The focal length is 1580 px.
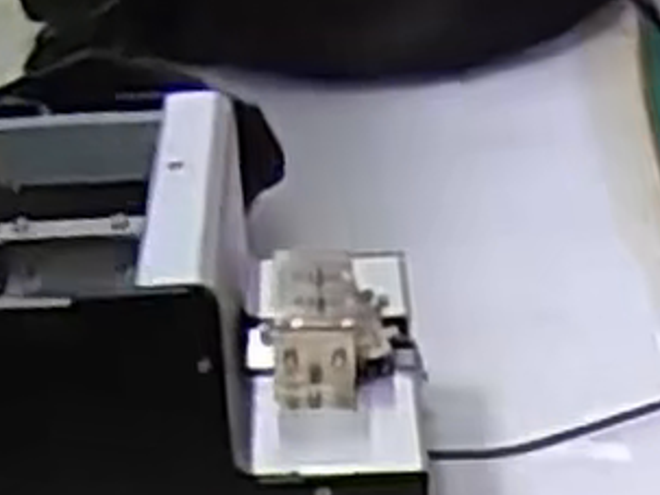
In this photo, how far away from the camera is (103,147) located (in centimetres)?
52.5

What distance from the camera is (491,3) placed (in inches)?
34.93

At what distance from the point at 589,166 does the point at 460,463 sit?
0.22m

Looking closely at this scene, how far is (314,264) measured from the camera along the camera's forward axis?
19.58 inches

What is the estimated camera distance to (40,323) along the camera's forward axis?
16.56 inches

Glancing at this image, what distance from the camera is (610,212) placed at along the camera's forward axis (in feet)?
2.29

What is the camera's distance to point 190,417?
0.44m

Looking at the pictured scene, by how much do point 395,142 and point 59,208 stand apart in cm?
27.6

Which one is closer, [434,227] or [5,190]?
[5,190]

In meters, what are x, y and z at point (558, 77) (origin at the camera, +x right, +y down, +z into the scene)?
(0.116, -0.087, 0.824)

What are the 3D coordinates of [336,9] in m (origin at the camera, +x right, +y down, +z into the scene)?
(0.003, -0.128, 0.860)

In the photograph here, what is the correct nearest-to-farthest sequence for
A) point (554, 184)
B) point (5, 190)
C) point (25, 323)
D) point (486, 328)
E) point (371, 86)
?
point (25, 323) < point (5, 190) < point (486, 328) < point (554, 184) < point (371, 86)

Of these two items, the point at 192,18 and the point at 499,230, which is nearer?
the point at 499,230

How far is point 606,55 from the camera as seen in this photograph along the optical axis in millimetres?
860

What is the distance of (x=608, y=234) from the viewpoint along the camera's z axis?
68.7 centimetres

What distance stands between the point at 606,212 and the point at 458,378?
12.1 cm

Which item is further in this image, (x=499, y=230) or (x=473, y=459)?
(x=499, y=230)

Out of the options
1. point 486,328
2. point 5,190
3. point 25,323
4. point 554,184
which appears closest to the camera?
point 25,323

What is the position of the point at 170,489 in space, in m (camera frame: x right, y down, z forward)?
(-0.046, 0.070, 0.450)

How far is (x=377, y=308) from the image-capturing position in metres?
0.52

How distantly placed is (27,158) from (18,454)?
11.8 cm

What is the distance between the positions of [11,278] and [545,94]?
38.9 centimetres

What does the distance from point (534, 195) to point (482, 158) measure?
43mm
